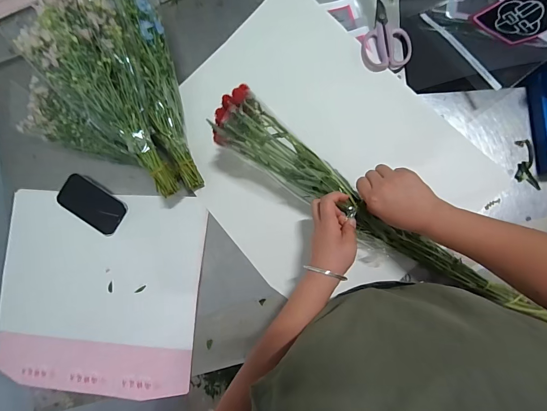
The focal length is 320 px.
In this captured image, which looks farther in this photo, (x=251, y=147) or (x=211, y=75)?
(x=211, y=75)

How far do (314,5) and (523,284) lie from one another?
60.5 centimetres

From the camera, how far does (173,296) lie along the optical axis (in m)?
0.63

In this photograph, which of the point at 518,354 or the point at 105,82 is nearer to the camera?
the point at 518,354

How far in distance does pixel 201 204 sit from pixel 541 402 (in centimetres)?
57.1

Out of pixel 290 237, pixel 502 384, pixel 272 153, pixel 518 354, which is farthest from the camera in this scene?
pixel 290 237

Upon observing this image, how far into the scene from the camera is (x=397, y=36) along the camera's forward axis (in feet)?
2.01

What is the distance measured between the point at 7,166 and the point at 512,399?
94.7cm

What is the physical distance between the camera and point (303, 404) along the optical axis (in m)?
0.26

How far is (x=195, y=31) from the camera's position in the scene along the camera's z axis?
0.72 m

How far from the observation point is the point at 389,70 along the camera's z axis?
0.61 metres

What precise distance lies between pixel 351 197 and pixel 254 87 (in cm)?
31.9

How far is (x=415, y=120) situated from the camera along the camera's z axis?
0.59 m

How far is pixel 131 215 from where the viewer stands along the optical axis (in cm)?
67.4

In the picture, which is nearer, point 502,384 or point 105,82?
point 502,384

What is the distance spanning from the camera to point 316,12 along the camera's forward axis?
0.63 meters

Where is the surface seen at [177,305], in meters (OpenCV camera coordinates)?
(-0.186, 0.194, 0.623)

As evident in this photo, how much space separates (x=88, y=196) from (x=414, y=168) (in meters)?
0.67

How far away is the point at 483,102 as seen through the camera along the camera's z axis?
58.6 centimetres

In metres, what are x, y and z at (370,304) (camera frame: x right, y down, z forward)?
(0.113, 0.115, 0.364)

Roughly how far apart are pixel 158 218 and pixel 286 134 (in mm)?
323

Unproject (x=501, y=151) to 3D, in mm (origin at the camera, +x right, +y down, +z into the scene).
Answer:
(426, -101, 569)

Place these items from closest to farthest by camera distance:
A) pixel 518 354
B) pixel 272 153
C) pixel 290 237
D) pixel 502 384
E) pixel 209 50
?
pixel 502 384 → pixel 518 354 → pixel 272 153 → pixel 290 237 → pixel 209 50
